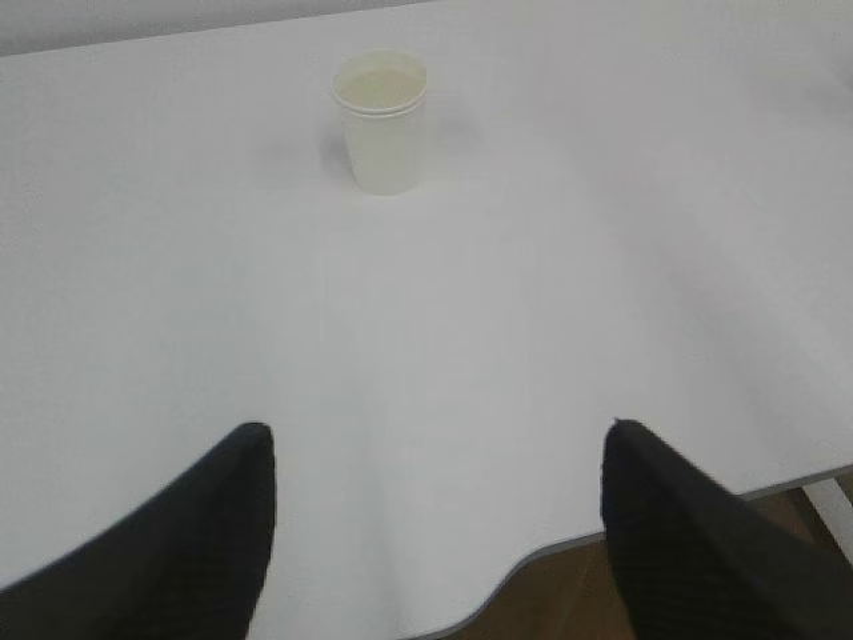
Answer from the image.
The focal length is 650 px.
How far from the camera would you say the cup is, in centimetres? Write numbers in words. Forty-six centimetres
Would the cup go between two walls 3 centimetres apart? No
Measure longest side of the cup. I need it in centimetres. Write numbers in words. Ten centimetres
